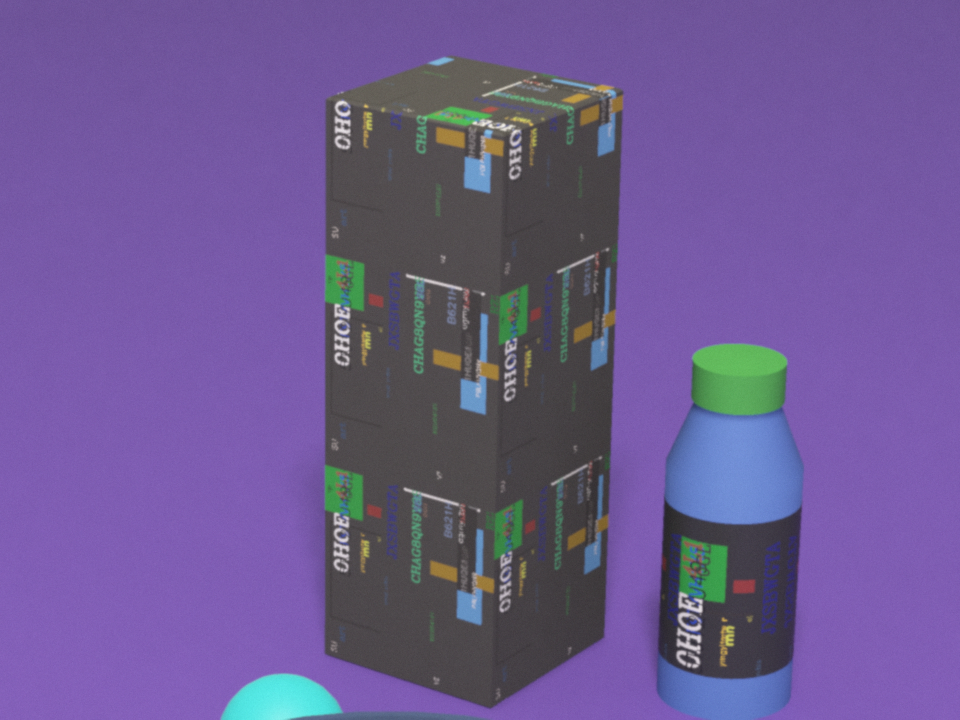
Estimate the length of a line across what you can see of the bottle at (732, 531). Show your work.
Physical size ~ 4.3 cm
Opposite edges: (663, 528), (799, 535)
Size in pixels = sqrt((799 - 663)**2 + (535 - 528)**2) = 136 px
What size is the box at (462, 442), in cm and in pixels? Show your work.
Physical size ~ 20.8 cm
Opposite edges: (453, 696), (476, 60)
Size in pixels = sqrt((476 - 453)**2 + (696 - 60)**2) = 636 px
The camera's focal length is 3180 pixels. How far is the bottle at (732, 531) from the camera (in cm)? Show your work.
Distance = focal length * physical size / size in pixels = 3180 * 4.3 / 136 = 100.5 cm
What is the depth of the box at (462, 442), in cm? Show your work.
Distance = focal length * physical size / size in pixels = 3180 * 20.8 / 636 = 104.0 cm
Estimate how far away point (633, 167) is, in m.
1.611
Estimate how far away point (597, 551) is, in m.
1.066
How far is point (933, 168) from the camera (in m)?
1.619
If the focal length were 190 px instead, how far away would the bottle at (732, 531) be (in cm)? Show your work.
Distance = focal length * physical size / size in pixels = 190 * 4.3 / 136 = 6.0 cm
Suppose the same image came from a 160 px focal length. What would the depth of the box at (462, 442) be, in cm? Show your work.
Distance = focal length * physical size / size in pixels = 160 * 20.8 / 636 = 5.2 cm
